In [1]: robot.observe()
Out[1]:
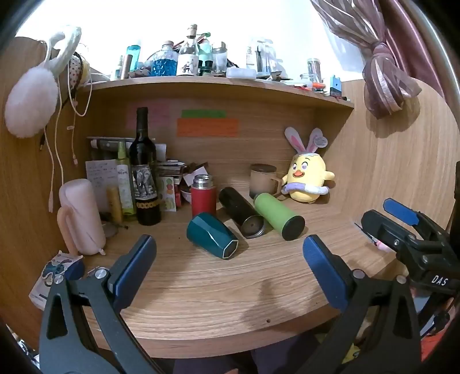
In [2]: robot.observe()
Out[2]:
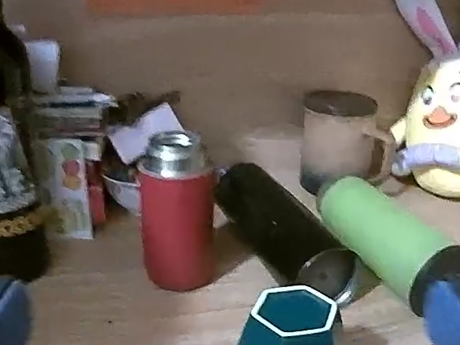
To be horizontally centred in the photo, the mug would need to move left.
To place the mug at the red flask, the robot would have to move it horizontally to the left in the image.
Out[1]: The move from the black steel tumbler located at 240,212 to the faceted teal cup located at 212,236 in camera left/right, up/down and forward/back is 5.8 centimetres left, 3.0 centimetres down and 9.3 centimetres back.
